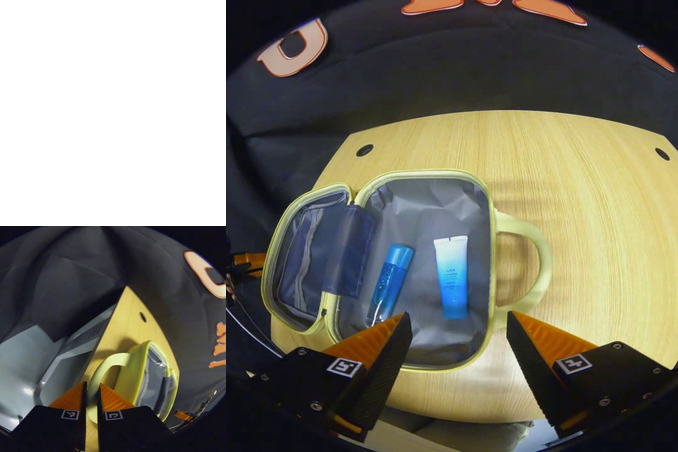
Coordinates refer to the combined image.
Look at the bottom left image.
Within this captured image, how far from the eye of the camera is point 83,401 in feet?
0.281

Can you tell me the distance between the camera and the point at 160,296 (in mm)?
428

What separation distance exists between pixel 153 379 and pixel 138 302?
40.8cm

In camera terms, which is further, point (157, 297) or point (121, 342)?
point (157, 297)

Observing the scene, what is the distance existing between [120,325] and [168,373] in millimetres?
242

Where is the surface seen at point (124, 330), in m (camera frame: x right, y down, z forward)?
(0.034, -0.027, 0.288)

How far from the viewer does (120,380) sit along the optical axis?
171mm

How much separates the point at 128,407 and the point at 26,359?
0.868m

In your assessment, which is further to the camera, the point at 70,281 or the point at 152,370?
the point at 70,281

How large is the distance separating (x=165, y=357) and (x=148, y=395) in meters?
0.137

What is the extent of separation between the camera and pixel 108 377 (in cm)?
17.9

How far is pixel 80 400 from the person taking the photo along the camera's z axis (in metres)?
0.086

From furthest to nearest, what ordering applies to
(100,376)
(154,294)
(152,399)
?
(154,294) → (152,399) → (100,376)

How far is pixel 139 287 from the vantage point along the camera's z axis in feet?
1.464

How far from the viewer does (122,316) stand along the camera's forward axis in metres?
0.310

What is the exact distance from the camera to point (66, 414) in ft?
0.175

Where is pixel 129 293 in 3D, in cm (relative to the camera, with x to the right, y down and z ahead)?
(9.3, -25.1, 44.7)

